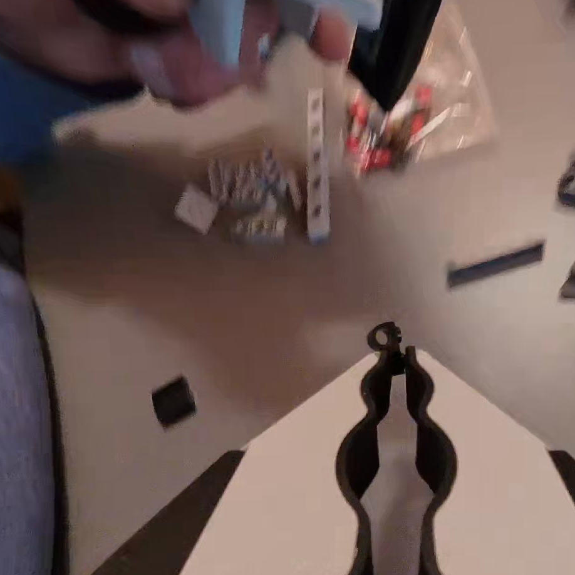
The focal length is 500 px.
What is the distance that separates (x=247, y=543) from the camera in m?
0.07

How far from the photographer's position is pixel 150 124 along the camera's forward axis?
0.34 meters

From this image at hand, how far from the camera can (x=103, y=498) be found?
222mm

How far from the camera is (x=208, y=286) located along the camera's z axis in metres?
0.26

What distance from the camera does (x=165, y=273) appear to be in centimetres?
27.4

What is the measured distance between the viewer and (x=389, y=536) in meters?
0.16
